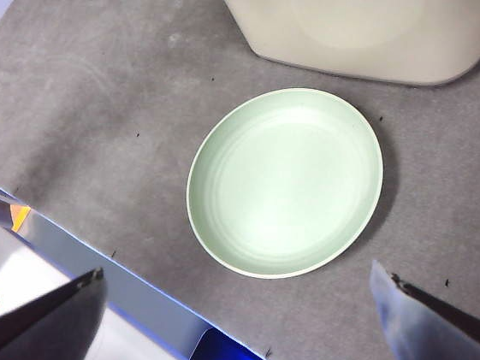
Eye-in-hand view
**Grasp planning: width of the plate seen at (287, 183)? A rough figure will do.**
In reality, the plate seen at (287, 183) is 20cm wide.

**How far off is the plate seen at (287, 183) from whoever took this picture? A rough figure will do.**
From where the picture was taken, the plate seen at (287, 183) is about 40cm away.

